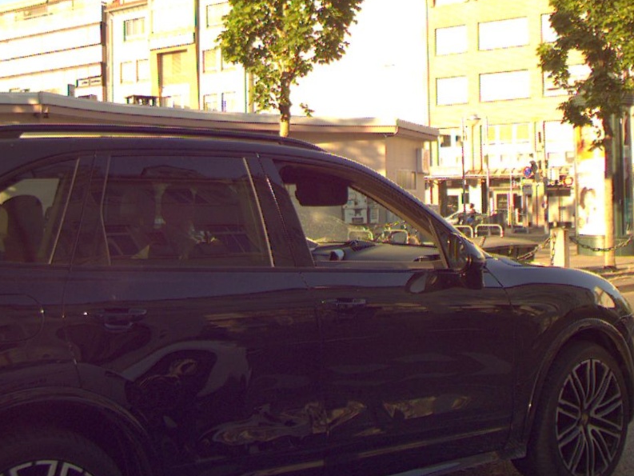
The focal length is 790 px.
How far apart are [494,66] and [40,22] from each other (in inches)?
1557

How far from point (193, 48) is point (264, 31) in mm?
47527

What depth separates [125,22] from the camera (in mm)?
62478

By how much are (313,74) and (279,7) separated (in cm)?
4412

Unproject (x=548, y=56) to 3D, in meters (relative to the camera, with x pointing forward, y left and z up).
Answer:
(18.99, -5.31, 4.09)

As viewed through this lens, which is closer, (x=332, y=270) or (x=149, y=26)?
(x=332, y=270)

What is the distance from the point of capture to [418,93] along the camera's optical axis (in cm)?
5246

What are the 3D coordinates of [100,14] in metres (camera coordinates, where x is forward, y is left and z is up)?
(63.73, 18.33, 18.13)

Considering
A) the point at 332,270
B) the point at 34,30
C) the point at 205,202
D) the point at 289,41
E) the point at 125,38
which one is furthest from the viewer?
the point at 34,30

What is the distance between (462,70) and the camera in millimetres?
51214

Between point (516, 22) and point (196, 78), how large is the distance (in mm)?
23581

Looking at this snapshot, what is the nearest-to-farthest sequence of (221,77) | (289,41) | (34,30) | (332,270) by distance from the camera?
(332,270)
(289,41)
(221,77)
(34,30)

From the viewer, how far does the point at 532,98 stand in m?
49.5

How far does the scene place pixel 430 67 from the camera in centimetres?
5201

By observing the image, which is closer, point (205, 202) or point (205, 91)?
point (205, 202)

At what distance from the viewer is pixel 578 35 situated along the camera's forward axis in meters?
17.1

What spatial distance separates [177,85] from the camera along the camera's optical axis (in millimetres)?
60269

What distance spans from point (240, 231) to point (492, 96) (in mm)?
47808

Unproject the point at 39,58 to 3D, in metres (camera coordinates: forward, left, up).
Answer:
(66.16, 24.48, 15.15)

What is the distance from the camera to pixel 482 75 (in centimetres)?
5090

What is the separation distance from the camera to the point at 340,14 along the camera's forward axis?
40.0 feet

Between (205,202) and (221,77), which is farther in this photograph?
(221,77)

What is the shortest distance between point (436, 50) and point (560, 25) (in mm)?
34856
